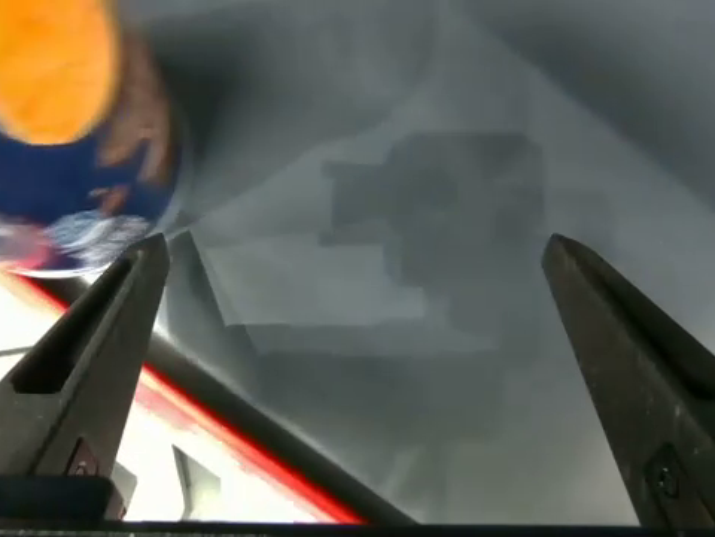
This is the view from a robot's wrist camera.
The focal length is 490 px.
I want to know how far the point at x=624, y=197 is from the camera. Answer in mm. 169 mm
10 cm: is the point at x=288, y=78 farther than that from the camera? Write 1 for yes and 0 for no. 1
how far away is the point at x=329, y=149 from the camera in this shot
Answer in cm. 14.8 cm
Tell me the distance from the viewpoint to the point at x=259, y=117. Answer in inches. 5.7 in
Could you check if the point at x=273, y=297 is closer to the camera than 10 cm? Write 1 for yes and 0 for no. 0
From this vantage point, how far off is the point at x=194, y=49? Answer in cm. 14.3 cm
